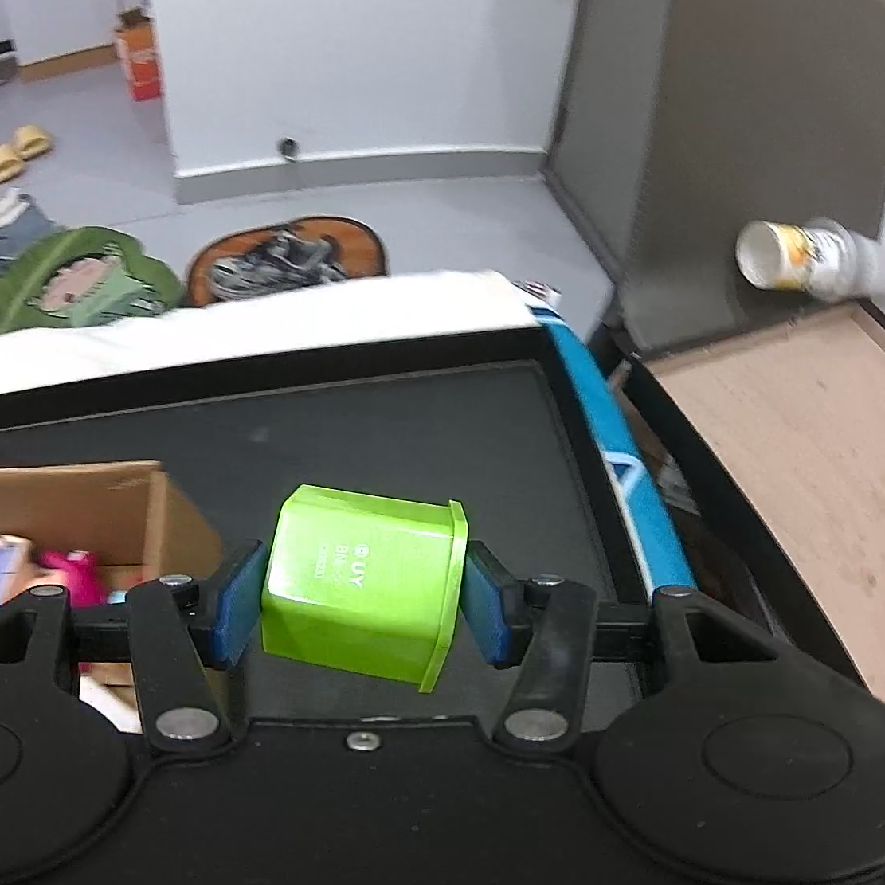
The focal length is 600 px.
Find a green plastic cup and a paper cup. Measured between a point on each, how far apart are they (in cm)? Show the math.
Green plastic cup: at (363, 591), depth ≈ 13.0 cm
Paper cup: at (801, 260), depth ≈ 42.7 cm
Difference across the image ≈ 44.3 cm
Depth difference = 42.7 - 13.0 = 29.7 cm
Distance = √(difference across the image² + depth difference²) = √(44.3² + 29.7²) = 53.3 cm
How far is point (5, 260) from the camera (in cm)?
118.8
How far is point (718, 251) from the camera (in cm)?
48.8
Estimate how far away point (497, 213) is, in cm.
132.5
